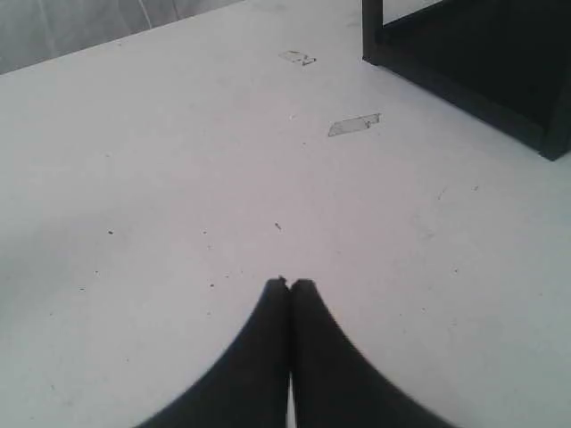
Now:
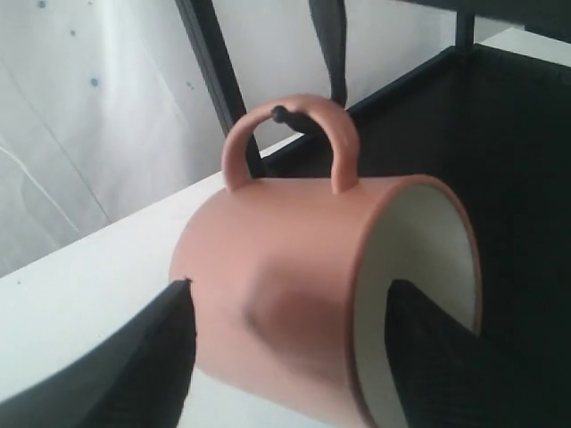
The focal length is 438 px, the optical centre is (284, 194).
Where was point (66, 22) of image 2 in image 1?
out of view
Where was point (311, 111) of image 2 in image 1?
out of view
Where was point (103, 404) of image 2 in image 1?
on the gripper
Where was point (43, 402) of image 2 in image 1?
on the gripper
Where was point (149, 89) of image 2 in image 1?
out of view
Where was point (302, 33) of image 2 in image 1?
out of view
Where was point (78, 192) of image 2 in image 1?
out of view
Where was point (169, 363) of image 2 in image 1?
on the gripper
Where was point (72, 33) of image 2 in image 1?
out of view
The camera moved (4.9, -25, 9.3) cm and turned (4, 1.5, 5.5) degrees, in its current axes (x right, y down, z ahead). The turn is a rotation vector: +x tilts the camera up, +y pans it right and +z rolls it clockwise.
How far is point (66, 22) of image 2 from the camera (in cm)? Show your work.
Same point in image 1: out of view, so can't triangulate
Depth ~ 53.7 cm
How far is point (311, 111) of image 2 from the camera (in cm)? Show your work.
Same point in image 1: out of view, so can't triangulate
Depth ~ 13.0 cm
